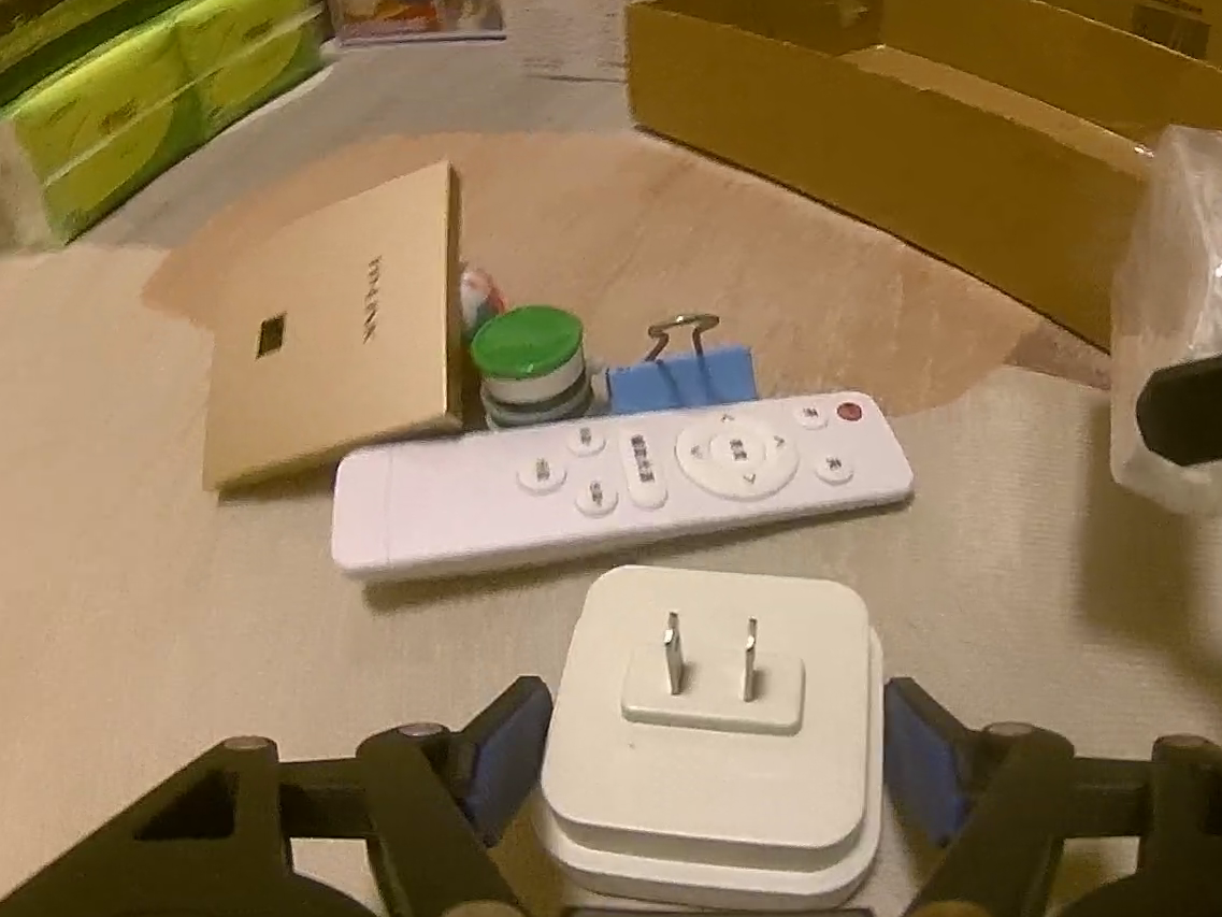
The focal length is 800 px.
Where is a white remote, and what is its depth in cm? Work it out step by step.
Pixel: (551, 492)
Edge pixels: (333, 520), (901, 450)
Apparent span = sqrt((901 - 333)^2 + (520 - 450)^2) = 572 px
Real span: about 14.6 cm
Depth = focal length * real span / apparent span = 800 * 14.6 / 572 = 20.4 cm
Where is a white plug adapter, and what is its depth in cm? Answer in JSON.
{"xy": [713, 764], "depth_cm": 12.1}
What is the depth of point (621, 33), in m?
0.399
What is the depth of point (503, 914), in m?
0.061
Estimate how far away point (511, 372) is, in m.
0.198
